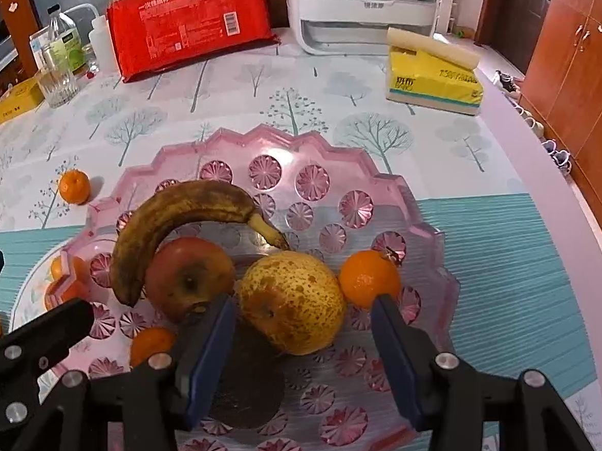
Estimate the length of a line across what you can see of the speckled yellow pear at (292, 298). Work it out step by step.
Actual span ≈ 6.8 cm
Edges: (254, 263), (335, 337)
Span in the image = √((335 - 254)² + (337 - 263)²) = 110 px
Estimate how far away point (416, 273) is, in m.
0.190
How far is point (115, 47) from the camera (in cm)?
42.1
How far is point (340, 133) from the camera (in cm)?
35.6
